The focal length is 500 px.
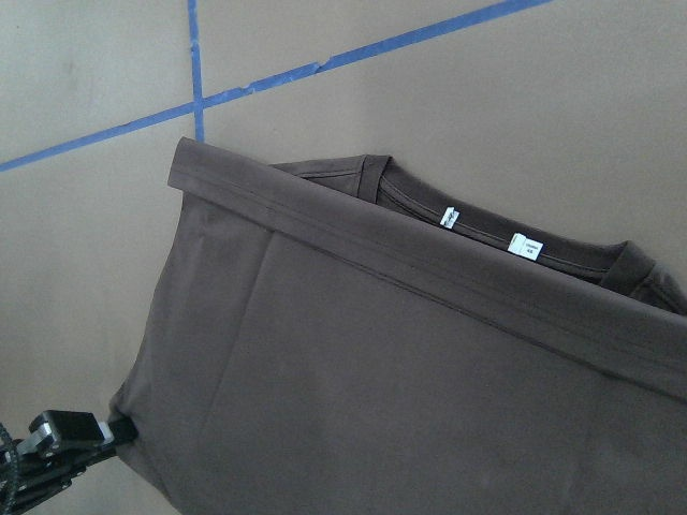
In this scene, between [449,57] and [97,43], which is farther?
[97,43]

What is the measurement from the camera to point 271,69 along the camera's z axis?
422 mm

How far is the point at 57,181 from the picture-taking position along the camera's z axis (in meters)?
0.532

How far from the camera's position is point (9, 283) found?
0.556 metres

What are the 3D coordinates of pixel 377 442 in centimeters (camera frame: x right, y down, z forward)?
(2.3, 13.5, 35.9)

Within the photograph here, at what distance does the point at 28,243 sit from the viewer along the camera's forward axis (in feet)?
1.791

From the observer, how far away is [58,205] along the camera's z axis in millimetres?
529

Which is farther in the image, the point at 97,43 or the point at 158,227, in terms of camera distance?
the point at 97,43

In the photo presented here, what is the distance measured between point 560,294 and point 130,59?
1.487 ft

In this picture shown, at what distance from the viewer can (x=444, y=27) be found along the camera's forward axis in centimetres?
36.0

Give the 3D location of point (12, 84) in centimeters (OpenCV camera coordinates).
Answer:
(-38.9, -20.1, 57.8)

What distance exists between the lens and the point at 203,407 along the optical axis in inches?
16.85

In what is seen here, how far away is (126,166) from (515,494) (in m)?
0.439

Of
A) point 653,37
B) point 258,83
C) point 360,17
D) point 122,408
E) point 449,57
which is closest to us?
point 653,37

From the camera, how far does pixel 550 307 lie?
31.6cm

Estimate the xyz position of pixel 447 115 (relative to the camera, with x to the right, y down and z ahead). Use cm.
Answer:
(7.3, -10.1, 35.5)

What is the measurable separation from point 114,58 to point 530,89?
0.410m

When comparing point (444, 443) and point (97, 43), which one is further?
point (97, 43)

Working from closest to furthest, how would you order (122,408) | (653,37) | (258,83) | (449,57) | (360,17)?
(653,37) < (449,57) < (360,17) < (258,83) < (122,408)

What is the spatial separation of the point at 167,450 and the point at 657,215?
42.1 centimetres

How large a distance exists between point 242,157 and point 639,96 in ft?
0.967

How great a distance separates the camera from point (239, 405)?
41.2 centimetres

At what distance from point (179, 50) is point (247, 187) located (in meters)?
0.162
